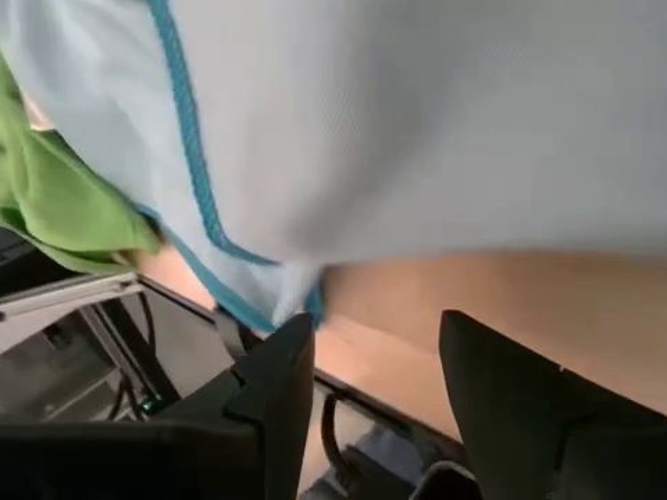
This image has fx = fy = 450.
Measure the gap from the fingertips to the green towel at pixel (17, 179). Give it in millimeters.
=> I estimate 235 mm.
